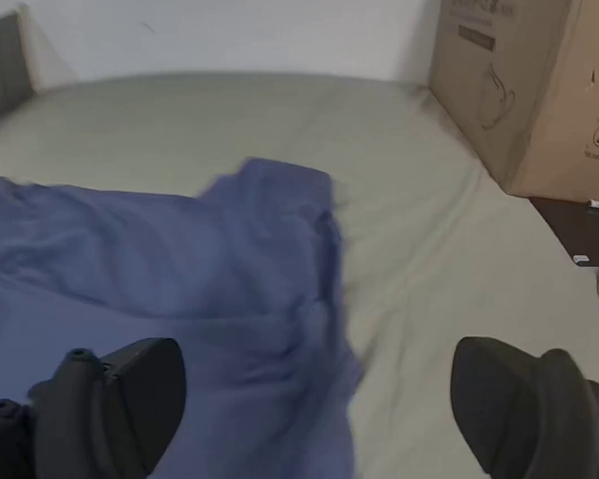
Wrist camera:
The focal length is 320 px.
Straight-line distance, the shirt at (157, 286) to the surface at (45, 108)? No need to be exact. Don't use digits.
Nine hundred fourteen millimetres
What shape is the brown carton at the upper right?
Boxy, with flat rectangular sides
Give me the depth of the surface at (412, 470). No need to be exact. Don't use digits.
One hundred eighty-nine millimetres
What's the distance to the surface at (556, 52) from the camera position? No need to be exact. Don't use digits.
Two hundred eighty-eight millimetres
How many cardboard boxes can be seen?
There is one cardboard box.
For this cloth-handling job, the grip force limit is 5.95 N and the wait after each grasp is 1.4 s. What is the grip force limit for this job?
5.95 N
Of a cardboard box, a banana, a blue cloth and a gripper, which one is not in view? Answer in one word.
Banana
How far off is the shirt at (157, 286) from whoever took this picture? No need to be exact. Don't use digits.
Three hundred five millimetres
